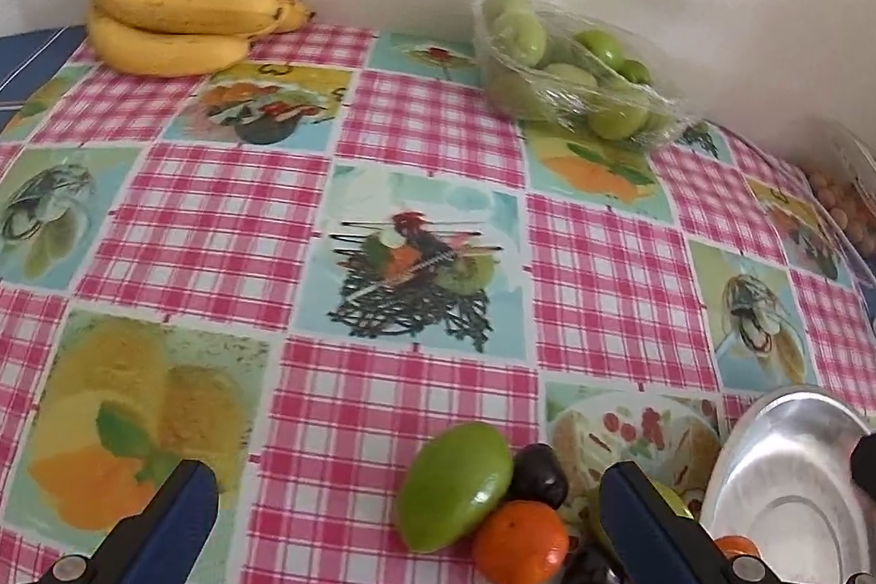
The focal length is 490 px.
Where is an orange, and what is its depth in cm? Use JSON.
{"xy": [520, 543], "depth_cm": 16.8}
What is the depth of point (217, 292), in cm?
23.7
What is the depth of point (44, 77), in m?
0.324
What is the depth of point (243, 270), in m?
0.245
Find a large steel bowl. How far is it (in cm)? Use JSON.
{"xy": [782, 489], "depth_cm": 22.1}
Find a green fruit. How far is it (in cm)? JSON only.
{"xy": [457, 478], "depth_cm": 17.5}
